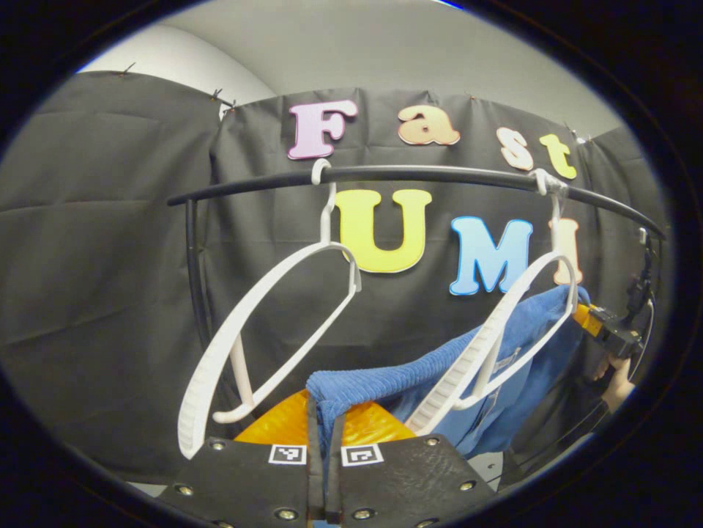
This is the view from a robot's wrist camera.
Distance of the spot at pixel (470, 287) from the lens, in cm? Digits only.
71.5
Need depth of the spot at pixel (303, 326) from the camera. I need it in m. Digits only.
0.738
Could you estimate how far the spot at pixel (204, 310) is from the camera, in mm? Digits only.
299
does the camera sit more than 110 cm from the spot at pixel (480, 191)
no
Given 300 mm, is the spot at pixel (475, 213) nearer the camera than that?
no
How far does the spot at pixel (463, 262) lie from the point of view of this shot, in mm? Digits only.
725
